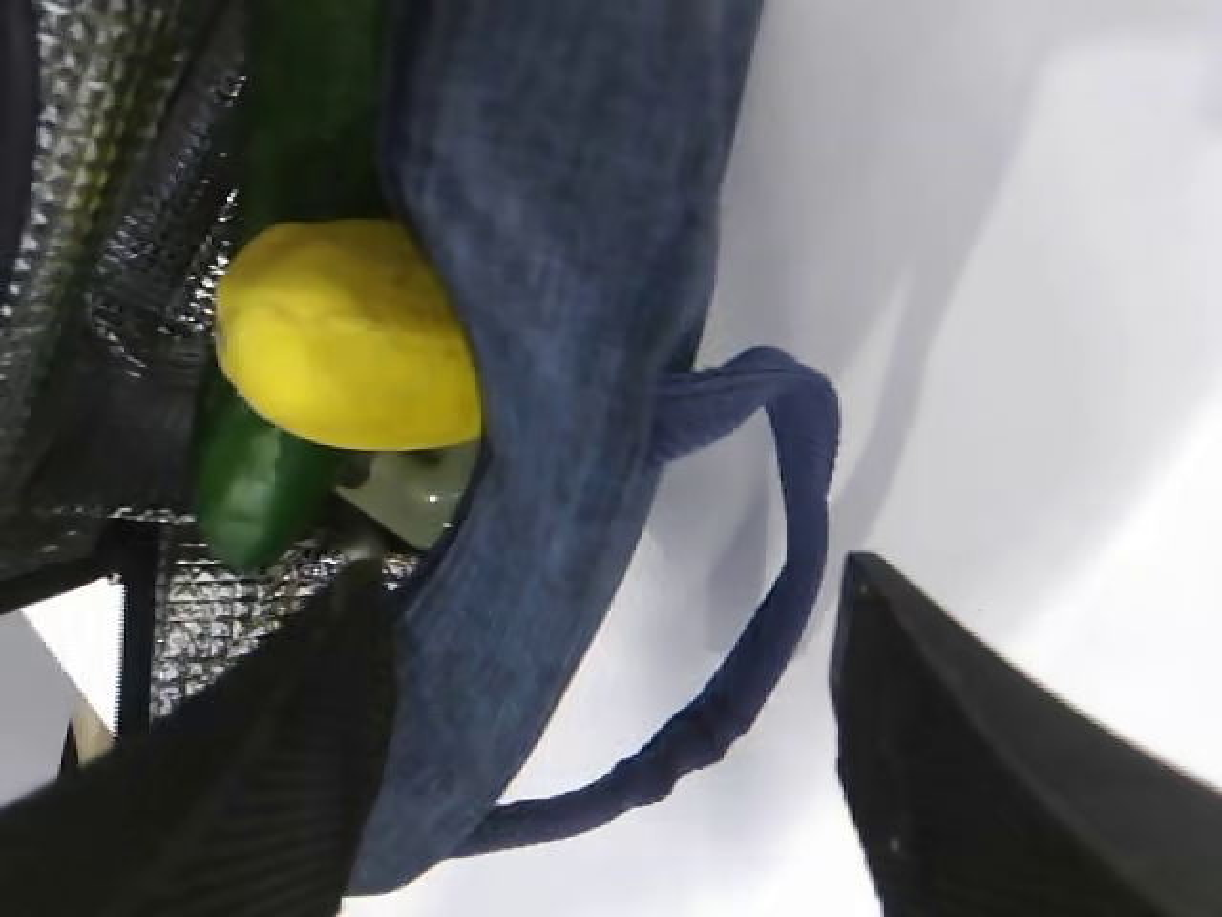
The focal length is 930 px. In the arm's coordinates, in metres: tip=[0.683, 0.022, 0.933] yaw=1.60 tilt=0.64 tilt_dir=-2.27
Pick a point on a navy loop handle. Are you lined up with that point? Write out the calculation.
Navy loop handle: pixel (707, 405)
Going straight down, the gripper lands at: (864, 510)
Error right in the picture ≈ 0.003 m
Error up in the picture ≈ 0.028 m
Picture right, in the arm's axes = (cos(yaw), sin(yaw)) = (cos(1.60), sin(1.60)) = (-0.029, 1.000)
Picture up, in the arm's axes = (-sin(yaw), cos(yaw)) = (-1.000, -0.029)
Move = error right · picture right + error up · picture up = 0.003 · (-0.029, 1.000) + 0.028 · (-1.000, -0.029) = (-0.028, 0.002) m
New position = tip + move = (0.683, 0.022) + (-0.028, 0.002) = (0.655, 0.024) m
Length of the move = √((-0.028)² + 0.002²) = 0.028 m
Lined up (within 0.02 m)? 0.028 ≥ 0.02, so no
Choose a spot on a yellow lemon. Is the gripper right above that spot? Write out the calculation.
Yellow lemon: pixel (340, 342)
Going straight down, the gripper lands at: (864, 510)
Error right in the picture ≈ -0.064 m
Error up in the picture ≈ 0.040 m
Picture right, in the arm's axes = (cos(yaw), sin(yaw)) = (cos(1.60), sin(1.60)) = (-0.029, 1.000)
Picture up, in the arm's axes = (-sin(yaw), cos(yaw)) = (-1.000, -0.029)
Move = error right · picture right + error up · picture up = -0.064 · (-0.029, 1.000) + 0.040 · (-1.000, -0.029) = (-0.038, -0.065) m
New position = tip + move = (0.683, 0.022) + (-0.038, -0.065) = (0.645, -0.043) m
Length of the move = √((-0.038)² + (-0.065)²) = 0.075 m
Lined up (within 0.02 m)? 0.075 ≥ 0.02, so no
